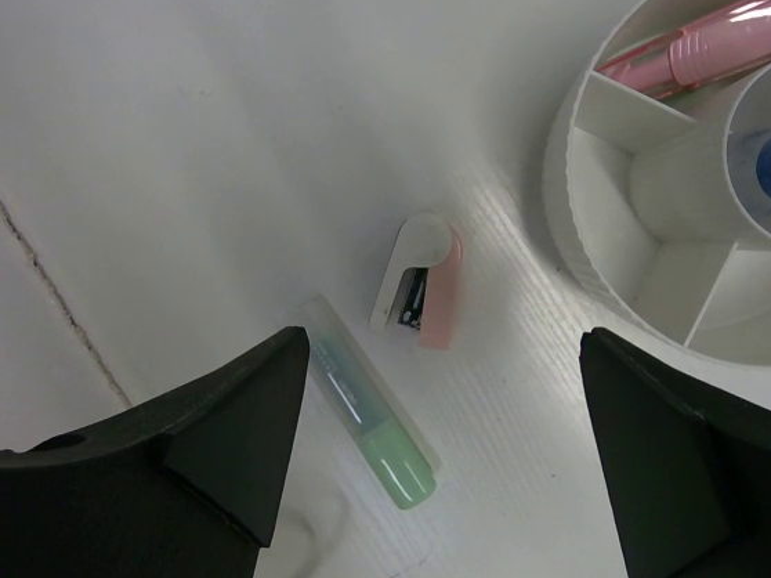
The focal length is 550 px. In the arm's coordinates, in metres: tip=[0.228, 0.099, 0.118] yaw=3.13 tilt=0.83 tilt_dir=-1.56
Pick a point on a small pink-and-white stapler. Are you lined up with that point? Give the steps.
Small pink-and-white stapler: pixel (422, 280)
Going straight down, the gripper lands at: (451, 302)
Offset right in the image ≈ -0.014 m
Offset up in the image ≈ 0.012 m
Image right, in the arm's axes = (cos(yaw), sin(yaw)) = (cos(3.13), sin(3.13)) = (-1.000, 0.012)
Image up, in the arm's axes = (-sin(yaw), cos(yaw)) = (-0.012, -1.000)
Move = offset right × image right + offset up × image up = -0.014 × (-1.000, 0.012) + 0.012 × (-0.012, -1.000) = (0.014, -0.012) m
Goal = tip + move = (0.228, 0.099) + (0.014, -0.012) = (0.242, 0.087) m
Distance to move = √(0.014² + (-0.012)²) = 0.018 m
Lined up (within 0.02 m)? 0.018 < 0.02, so yes
